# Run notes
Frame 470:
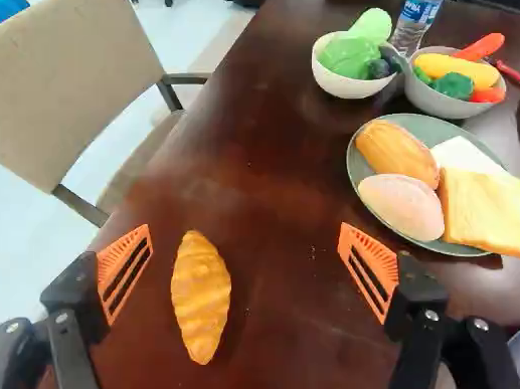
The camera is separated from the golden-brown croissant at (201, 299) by 10.2 in.
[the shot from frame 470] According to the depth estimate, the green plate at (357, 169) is 15.3 in from the camera.
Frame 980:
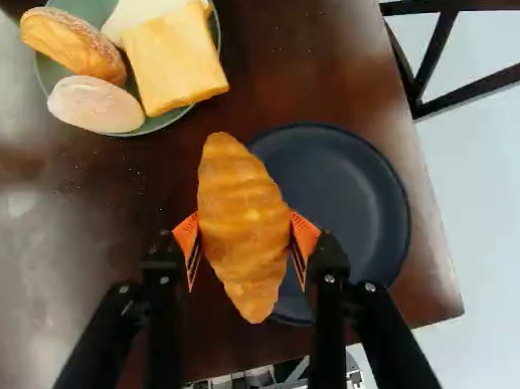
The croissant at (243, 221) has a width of 2.4 in.
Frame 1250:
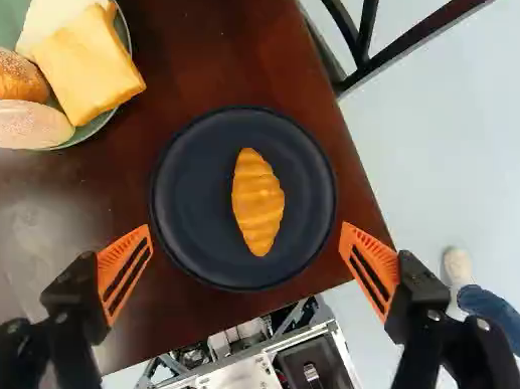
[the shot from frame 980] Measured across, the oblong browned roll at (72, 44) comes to 2.4 in.
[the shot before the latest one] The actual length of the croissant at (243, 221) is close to 5.0 in.
